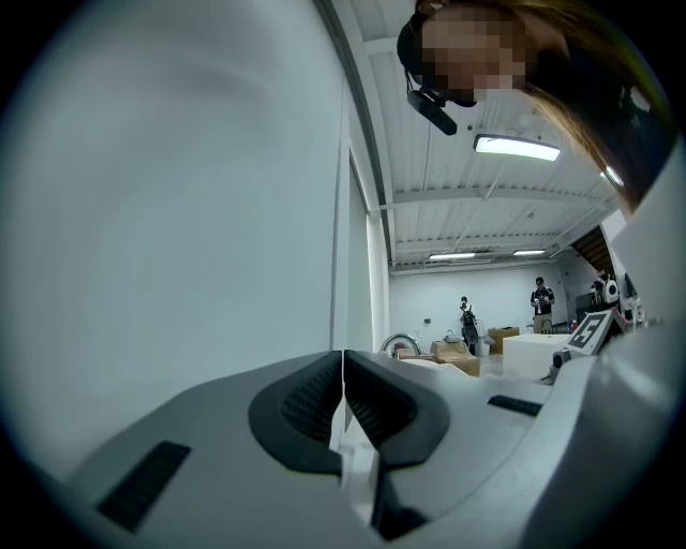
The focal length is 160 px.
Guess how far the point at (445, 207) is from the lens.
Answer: 2604 millimetres.
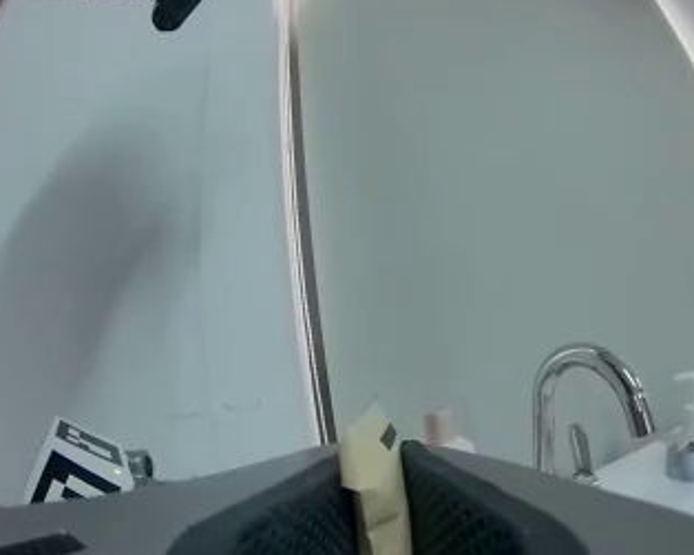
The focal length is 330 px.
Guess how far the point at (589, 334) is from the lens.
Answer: 595 millimetres.
